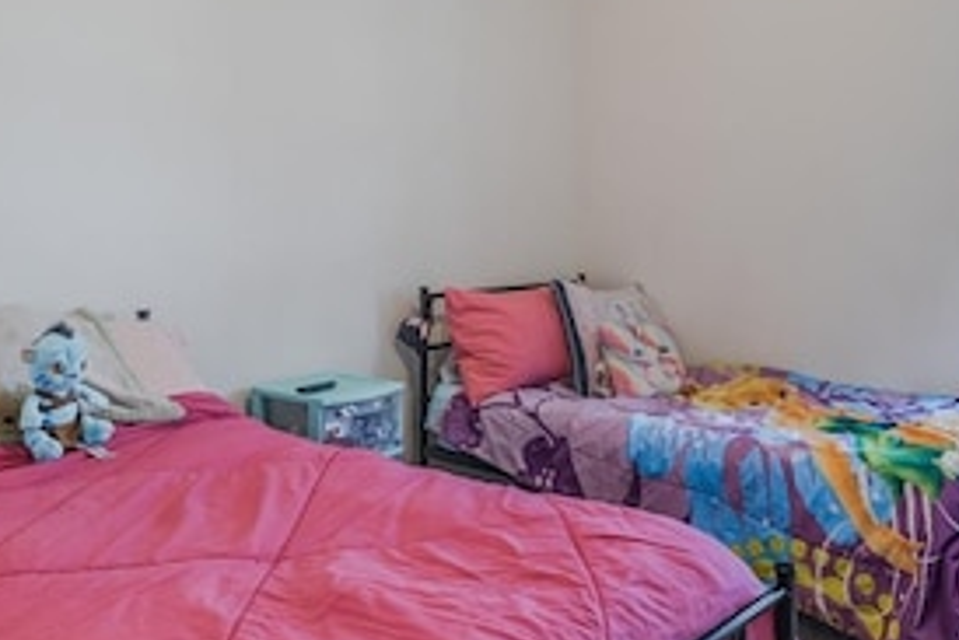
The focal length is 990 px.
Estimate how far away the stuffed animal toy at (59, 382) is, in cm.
220.3
